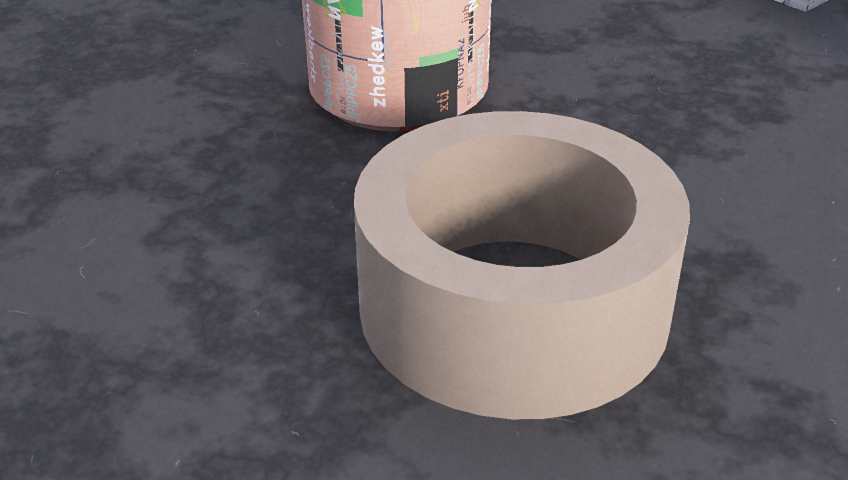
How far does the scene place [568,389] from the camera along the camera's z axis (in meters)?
0.326

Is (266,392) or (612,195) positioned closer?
(266,392)

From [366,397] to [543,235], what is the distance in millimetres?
103

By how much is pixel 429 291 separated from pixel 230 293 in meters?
0.101

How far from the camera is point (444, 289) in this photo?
0.308 meters

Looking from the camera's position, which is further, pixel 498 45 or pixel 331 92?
pixel 498 45

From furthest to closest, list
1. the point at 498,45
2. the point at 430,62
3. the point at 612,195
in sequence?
the point at 498,45
the point at 430,62
the point at 612,195

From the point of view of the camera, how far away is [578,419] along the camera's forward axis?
331 millimetres

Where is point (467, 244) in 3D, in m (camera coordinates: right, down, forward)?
(0.017, 0.002, 0.402)

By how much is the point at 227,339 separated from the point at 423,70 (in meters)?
0.152

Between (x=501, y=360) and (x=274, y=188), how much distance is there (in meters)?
0.157

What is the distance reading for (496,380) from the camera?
1.058 feet

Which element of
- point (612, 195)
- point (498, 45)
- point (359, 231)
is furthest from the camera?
point (498, 45)

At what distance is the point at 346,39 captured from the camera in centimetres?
44.3

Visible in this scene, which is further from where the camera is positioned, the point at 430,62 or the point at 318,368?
the point at 430,62

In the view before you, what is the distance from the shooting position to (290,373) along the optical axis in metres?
0.349

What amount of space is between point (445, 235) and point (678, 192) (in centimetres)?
9.0

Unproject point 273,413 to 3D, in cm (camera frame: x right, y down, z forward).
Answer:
(-4.8, 5.5, 33.4)

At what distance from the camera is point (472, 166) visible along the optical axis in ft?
1.250

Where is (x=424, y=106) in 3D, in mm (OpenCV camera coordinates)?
(0, -58, 458)

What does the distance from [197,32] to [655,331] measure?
321mm

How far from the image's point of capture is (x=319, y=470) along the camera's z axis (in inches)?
12.42

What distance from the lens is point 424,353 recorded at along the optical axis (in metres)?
0.328
